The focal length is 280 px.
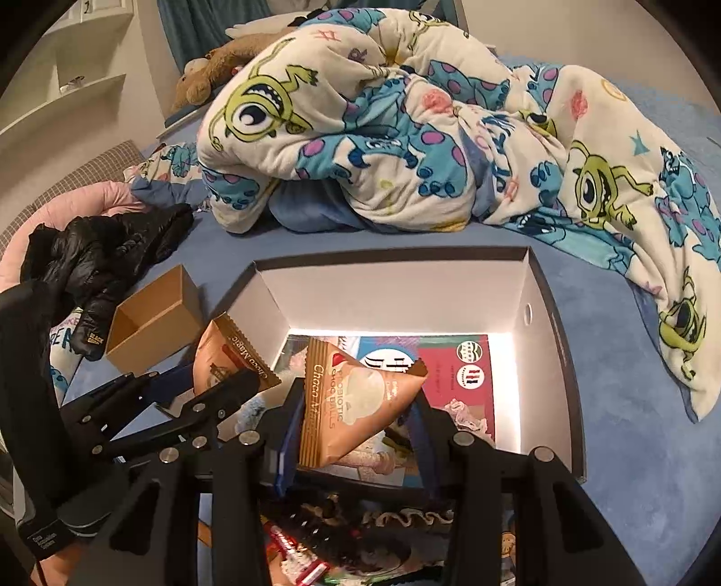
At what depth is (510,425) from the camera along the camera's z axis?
0.723 ft

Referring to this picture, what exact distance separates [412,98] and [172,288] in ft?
2.072

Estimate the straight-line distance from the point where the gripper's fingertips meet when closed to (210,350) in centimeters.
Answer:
9.1

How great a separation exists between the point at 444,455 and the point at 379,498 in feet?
0.293

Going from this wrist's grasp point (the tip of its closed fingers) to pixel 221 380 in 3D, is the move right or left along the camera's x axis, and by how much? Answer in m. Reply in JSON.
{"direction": "left", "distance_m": 0.083}

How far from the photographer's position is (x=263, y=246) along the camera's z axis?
0.631 m

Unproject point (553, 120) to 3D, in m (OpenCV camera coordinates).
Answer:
(0.394, -0.379, 0.343)

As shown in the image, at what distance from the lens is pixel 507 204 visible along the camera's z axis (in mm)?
429

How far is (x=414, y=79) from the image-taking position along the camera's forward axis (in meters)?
0.405

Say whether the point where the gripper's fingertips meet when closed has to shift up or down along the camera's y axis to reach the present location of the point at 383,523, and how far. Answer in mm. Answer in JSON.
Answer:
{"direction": "down", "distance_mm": 108}

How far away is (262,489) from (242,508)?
1.4 centimetres

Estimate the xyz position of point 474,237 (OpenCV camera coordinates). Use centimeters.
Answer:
(21.7, -13.5, 46.1)

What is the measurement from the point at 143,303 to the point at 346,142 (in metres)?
0.536

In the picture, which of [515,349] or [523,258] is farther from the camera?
[515,349]

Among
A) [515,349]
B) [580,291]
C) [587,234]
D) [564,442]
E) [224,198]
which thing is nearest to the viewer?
[564,442]

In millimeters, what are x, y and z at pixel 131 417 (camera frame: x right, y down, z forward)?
(-144, 69, 125)

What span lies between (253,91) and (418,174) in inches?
13.17

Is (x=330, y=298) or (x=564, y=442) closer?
(x=564, y=442)

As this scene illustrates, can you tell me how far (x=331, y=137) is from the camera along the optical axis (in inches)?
16.48

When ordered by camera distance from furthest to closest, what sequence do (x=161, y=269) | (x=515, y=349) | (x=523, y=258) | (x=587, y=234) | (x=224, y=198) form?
(x=161, y=269) → (x=224, y=198) → (x=587, y=234) → (x=515, y=349) → (x=523, y=258)

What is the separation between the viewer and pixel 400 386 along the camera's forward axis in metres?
0.102

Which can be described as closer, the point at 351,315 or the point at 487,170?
the point at 351,315

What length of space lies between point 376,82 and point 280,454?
1.976 ft

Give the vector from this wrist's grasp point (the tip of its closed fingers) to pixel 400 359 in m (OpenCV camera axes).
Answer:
(0.050, 0.018, 0.178)

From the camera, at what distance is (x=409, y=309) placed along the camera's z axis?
0.304m

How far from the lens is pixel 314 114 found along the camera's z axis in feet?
1.282

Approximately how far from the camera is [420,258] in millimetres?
260
